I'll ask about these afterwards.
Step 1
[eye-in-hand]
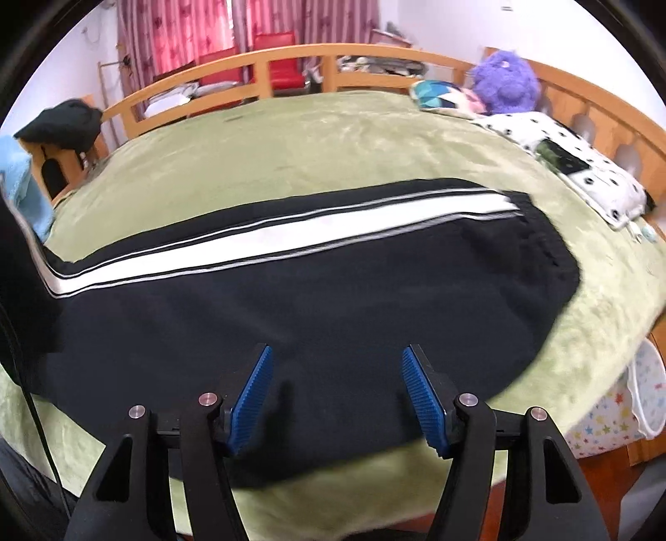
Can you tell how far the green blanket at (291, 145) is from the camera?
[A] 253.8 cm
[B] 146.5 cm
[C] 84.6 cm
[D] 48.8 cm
D

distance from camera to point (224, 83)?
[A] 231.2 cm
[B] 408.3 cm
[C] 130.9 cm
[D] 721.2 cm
C

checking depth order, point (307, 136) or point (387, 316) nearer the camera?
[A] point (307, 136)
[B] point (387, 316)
B

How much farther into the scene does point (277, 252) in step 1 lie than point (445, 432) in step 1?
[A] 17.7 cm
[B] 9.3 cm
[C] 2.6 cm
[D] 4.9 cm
A

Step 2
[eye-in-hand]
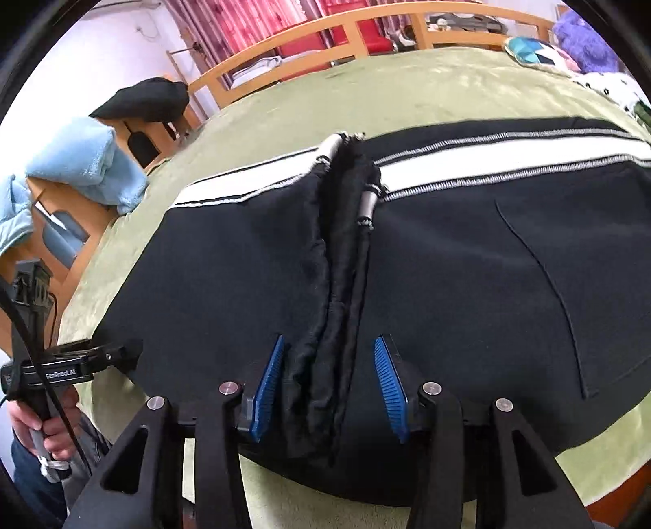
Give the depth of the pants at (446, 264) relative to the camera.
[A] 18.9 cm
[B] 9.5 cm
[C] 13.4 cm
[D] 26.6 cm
C

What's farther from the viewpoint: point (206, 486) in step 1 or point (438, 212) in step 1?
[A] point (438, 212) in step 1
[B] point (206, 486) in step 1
A

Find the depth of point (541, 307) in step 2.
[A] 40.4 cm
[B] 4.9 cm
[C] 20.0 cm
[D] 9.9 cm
D

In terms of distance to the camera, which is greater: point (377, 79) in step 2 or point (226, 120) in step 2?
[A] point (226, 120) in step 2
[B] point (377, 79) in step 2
A

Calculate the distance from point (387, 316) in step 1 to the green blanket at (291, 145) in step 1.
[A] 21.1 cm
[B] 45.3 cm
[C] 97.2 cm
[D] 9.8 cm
B

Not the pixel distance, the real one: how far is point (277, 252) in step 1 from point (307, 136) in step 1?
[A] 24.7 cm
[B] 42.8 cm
B

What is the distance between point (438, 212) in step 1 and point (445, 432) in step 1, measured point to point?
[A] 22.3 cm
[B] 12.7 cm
A

